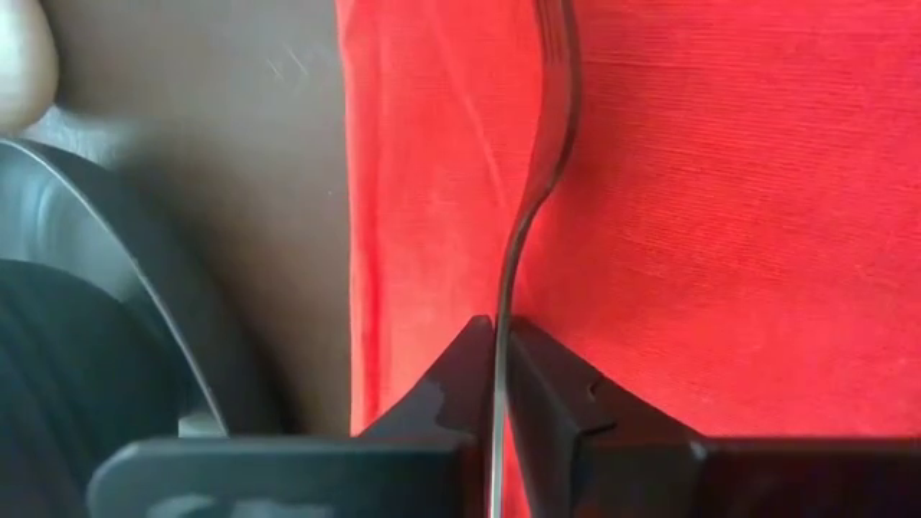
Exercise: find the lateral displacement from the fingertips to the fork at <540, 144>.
right by 0.6 centimeters

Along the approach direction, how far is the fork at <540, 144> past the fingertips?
~0.5 centimeters

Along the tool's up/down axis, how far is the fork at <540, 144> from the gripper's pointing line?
up by 4.3 centimeters

